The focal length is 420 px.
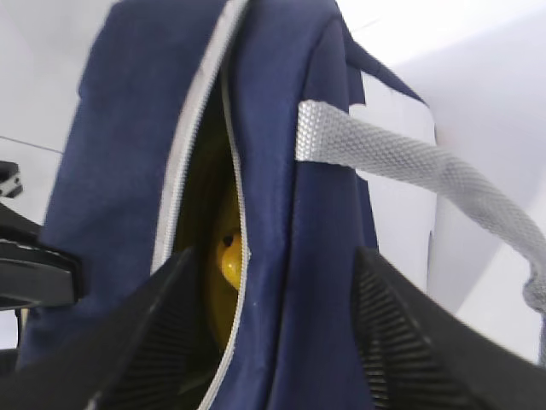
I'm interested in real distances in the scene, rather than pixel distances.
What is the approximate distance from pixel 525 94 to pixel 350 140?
229mm

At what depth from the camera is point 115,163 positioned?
0.540ft

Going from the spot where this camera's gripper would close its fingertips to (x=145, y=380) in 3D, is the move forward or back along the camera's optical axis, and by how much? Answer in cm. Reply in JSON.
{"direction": "back", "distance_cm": 4.2}

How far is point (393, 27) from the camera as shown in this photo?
358 millimetres

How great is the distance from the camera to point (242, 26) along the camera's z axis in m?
0.144

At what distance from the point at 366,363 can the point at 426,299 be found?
27mm

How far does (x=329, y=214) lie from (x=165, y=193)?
7.1 centimetres

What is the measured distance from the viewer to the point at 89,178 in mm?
169

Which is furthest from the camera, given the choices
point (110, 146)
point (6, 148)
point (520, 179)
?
point (6, 148)

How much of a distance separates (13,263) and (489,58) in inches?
12.66

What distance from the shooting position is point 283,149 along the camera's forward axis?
12.0cm

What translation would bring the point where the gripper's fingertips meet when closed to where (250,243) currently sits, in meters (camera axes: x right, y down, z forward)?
(-0.006, -0.009, 0.007)

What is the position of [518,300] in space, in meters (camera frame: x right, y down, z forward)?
(0.155, 0.071, 0.268)

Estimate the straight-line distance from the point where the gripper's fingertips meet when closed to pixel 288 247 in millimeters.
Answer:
10

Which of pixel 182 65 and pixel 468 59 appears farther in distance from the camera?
pixel 468 59

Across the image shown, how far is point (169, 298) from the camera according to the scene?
9.4cm

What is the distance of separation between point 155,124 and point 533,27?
0.278m

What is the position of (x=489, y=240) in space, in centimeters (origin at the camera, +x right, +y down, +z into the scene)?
(14.4, 3.4, 28.4)

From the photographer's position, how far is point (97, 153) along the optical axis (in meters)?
0.165

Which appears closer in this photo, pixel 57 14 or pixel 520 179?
pixel 520 179

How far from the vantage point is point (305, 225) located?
12.0 cm

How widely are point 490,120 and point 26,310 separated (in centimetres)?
30.8

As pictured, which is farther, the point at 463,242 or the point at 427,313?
the point at 463,242

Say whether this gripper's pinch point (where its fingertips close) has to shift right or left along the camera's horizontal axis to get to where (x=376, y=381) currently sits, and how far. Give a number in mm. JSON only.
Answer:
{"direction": "right", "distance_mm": 25}

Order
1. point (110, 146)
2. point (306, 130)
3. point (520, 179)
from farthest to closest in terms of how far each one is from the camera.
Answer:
point (520, 179) → point (110, 146) → point (306, 130)

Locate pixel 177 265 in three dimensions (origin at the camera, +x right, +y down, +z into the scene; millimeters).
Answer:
(-24, 19, 104)

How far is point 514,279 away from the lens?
10.69 inches
